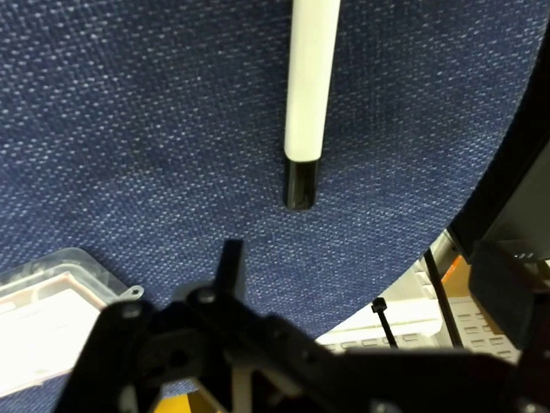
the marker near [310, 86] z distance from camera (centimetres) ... 19.0
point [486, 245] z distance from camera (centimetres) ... 14.6
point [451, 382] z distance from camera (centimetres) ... 8.6
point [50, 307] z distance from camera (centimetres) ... 25.6
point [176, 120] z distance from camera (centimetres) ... 20.3
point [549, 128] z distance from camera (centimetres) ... 64.5
